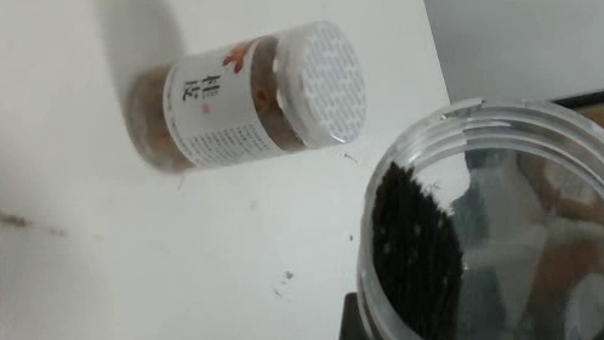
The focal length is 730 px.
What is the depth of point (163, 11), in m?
0.44
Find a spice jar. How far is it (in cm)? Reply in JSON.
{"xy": [280, 94], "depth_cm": 36.1}
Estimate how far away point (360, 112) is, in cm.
40.0
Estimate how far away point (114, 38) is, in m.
0.41
